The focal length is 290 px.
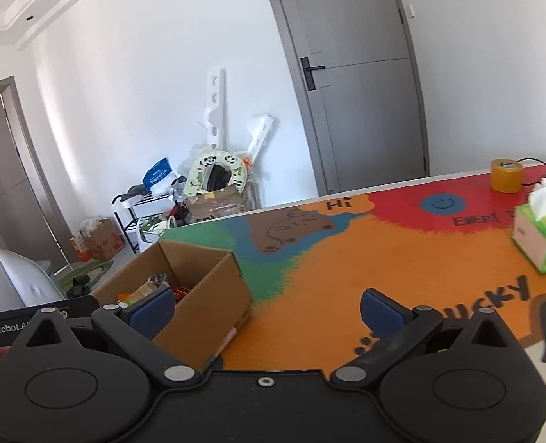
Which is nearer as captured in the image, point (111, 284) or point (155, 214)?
point (111, 284)

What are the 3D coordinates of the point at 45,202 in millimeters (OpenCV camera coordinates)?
(-2140, -173, 2140)

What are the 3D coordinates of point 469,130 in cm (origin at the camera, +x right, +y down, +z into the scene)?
(98.5, -45.1, 117.2)

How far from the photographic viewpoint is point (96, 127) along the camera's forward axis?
6.566 ft

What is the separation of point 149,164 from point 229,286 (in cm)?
208.3

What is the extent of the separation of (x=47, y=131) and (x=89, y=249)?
121.4 centimetres

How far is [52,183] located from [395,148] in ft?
9.715

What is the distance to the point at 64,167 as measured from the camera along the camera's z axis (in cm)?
222.8

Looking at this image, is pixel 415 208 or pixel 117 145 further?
pixel 117 145

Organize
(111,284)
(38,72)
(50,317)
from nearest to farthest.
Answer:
(50,317) < (111,284) < (38,72)

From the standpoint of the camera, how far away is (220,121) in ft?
6.064

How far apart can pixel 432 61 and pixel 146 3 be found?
76.94 inches

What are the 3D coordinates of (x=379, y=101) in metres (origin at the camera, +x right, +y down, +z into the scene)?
(0.713, -0.804, 1.752)

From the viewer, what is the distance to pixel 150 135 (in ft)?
6.573

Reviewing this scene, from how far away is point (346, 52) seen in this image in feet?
5.323

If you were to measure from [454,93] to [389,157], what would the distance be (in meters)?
0.762

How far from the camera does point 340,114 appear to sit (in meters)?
1.825

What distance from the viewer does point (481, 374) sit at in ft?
0.157

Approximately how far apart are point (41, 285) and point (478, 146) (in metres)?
1.865

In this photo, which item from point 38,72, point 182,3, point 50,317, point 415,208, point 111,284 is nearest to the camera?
point 50,317

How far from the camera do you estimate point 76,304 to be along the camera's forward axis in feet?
0.545

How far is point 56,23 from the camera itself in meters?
1.541

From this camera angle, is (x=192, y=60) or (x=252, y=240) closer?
(x=252, y=240)
